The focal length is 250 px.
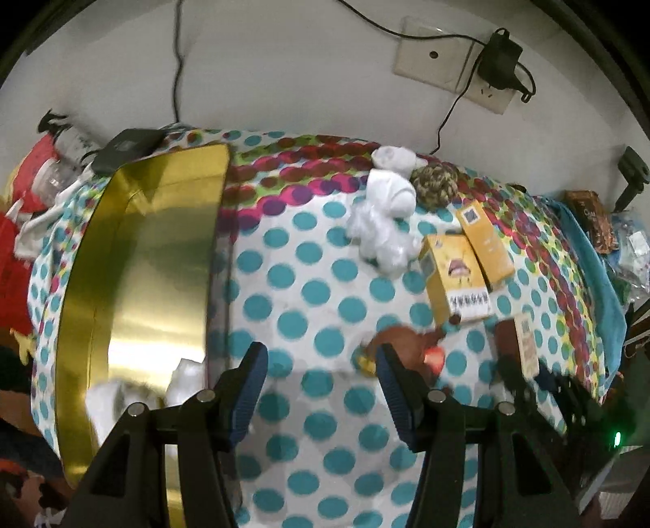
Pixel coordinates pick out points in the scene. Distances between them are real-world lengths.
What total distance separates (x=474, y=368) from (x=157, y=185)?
0.401 meters

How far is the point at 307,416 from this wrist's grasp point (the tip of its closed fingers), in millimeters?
80

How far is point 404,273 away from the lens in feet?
0.753

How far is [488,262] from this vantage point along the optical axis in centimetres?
19.9

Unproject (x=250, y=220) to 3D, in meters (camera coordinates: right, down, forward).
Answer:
(-0.072, -0.061, 0.241)

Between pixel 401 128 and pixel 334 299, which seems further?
pixel 401 128

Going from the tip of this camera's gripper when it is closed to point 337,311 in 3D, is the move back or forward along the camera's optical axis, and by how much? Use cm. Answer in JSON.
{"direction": "forward", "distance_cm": 7.8}

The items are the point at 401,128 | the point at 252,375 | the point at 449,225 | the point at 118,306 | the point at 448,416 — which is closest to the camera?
the point at 448,416

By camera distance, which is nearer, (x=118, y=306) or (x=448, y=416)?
(x=448, y=416)

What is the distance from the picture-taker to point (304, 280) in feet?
0.714

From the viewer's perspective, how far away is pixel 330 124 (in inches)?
11.99

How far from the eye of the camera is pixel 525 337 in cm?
15.9

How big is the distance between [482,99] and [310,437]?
1.398 feet

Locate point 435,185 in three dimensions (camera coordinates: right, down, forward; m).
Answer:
(0.122, -0.101, 0.233)

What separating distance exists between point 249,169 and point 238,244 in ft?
0.366

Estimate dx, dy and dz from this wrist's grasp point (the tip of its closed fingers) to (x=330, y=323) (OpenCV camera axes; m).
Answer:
(0.008, 0.001, 0.073)

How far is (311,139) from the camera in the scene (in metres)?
0.309

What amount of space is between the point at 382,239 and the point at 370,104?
0.210 m

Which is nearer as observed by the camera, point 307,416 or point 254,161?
point 307,416

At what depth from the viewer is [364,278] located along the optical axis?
224 millimetres

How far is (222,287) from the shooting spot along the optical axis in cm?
17.9

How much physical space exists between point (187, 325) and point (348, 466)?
0.173 m

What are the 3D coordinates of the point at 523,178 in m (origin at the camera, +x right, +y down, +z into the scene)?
(0.365, -0.183, 0.310)

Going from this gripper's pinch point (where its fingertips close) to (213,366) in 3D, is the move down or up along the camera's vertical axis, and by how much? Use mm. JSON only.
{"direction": "down", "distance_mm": 20}

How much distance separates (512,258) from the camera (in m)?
0.254

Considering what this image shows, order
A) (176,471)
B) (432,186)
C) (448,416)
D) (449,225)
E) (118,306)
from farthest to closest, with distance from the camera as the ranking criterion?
(449,225), (432,186), (118,306), (176,471), (448,416)

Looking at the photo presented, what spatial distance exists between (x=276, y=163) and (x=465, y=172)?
28.6 cm
